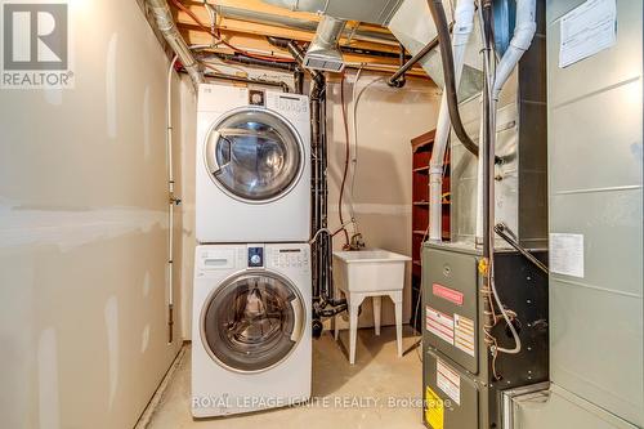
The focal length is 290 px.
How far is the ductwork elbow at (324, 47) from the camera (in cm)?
206.8
